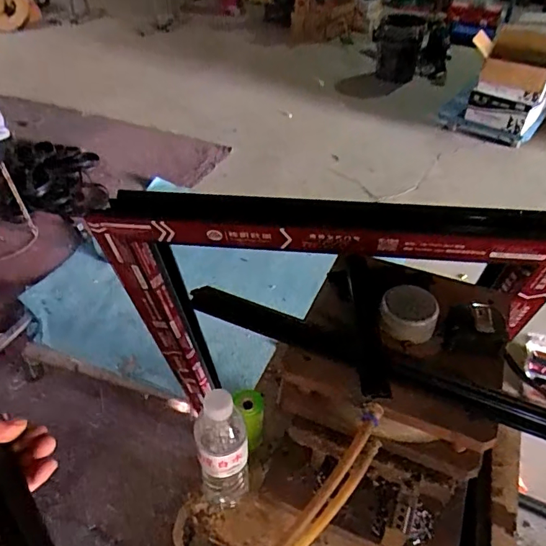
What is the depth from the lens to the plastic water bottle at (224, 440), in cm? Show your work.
Edges: (214, 388), (232, 505)
Actual size across the view ≈ 14.8 cm
Size in pixels = √((232 - 214)² + (505 - 388)²) = 118 px
Focal length ≈ 480 px
Distance = focal length × actual size / size in pixels = 480 × 14.8 / 118 = 60.2 cm
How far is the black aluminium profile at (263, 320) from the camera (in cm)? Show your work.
Edges: (190, 295), (357, 352)
Actual size across the view ≈ 20.0 cm
Size in pixels = √((357 - 190)² + (352 - 295)²) = 176 px
Distance = focal length × actual size / size in pixels = 480 × 20.0 / 176 = 54.5 cm
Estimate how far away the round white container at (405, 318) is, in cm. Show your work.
Edges: (379, 311), (439, 311)
Actual size across the view ≈ 6.5 cm
Size in pixels = 439 - 379 = 60 px
Distance = focal length × actual size / size in pixels = 480 × 6.5 / 60 = 52.0 cm
